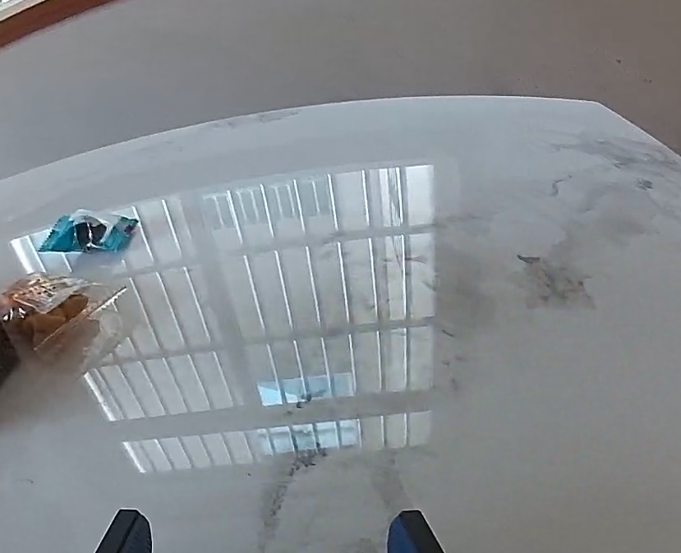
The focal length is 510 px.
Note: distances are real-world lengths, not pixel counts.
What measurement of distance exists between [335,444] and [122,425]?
0.083 m

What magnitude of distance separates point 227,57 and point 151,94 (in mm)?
190

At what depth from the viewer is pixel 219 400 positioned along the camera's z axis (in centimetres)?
18.1

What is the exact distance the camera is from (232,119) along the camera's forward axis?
546 mm

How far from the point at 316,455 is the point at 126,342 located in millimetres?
115

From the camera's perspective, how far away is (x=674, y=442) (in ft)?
0.478

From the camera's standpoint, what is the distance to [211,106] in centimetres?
109.0

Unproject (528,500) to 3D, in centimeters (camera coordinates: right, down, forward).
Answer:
(5.9, 6.4, 13.5)

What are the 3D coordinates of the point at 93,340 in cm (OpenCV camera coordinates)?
(-11.9, 2.8, 22.3)

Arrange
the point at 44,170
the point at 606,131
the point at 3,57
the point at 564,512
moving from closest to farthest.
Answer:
the point at 564,512
the point at 606,131
the point at 44,170
the point at 3,57

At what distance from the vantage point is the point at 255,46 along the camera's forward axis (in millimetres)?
1030

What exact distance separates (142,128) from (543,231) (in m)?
1.053

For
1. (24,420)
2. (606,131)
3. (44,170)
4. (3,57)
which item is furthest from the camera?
(3,57)

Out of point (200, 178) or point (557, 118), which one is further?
point (557, 118)

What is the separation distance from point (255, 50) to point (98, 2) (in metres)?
0.372

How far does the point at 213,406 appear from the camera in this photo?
0.589ft

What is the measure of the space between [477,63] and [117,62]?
804 mm

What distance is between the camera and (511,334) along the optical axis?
7.84 inches

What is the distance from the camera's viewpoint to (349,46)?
1.047m

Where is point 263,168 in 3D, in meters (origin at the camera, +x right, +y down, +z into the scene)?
(-0.058, -0.086, 0.389)

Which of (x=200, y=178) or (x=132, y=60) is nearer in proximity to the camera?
(x=200, y=178)

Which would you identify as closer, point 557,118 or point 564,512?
point 564,512

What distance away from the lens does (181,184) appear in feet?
1.267
